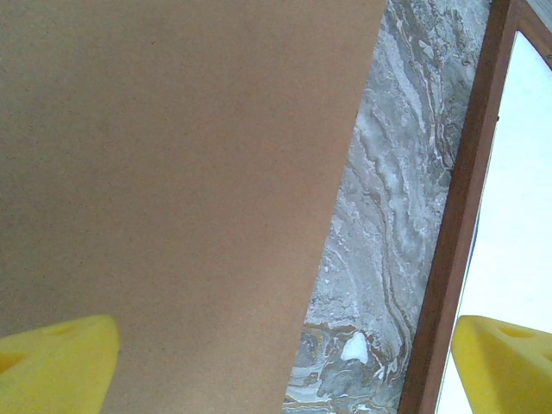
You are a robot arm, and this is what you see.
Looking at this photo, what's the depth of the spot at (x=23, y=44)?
It's roughly 12.1 centimeters from the lens.
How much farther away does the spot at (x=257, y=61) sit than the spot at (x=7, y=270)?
Depth difference is 4.7 centimeters.
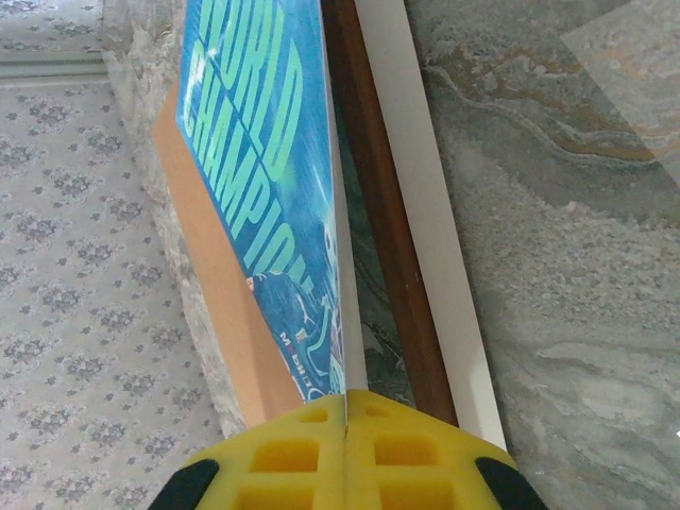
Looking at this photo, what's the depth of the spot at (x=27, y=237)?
It's roughly 62.0 centimeters from the lens.
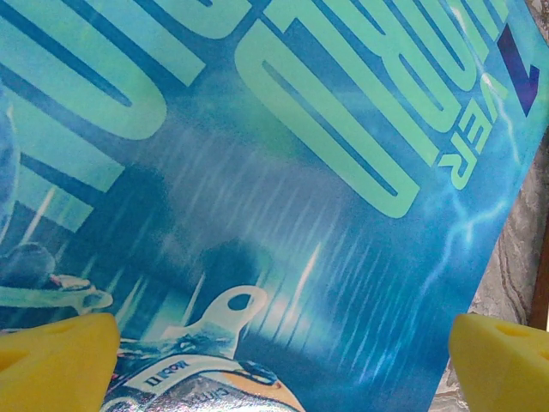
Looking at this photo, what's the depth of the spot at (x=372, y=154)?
It's roughly 14.9 centimeters from the lens.
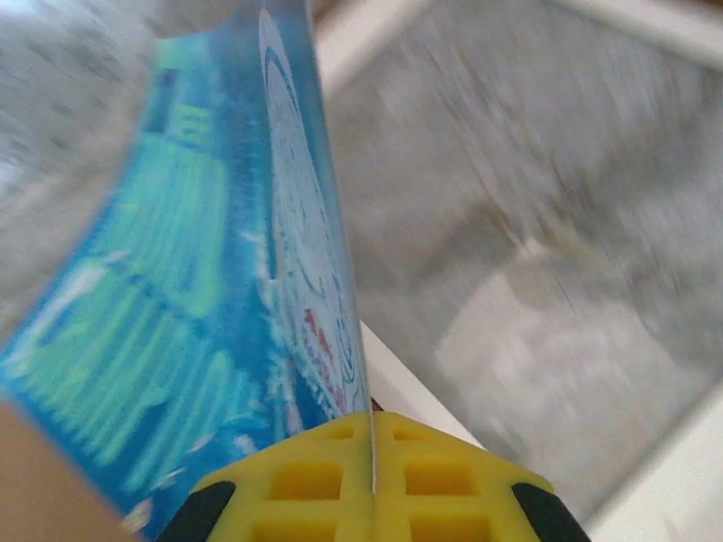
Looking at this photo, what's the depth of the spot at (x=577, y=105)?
It's roughly 27.6 centimeters from the lens.
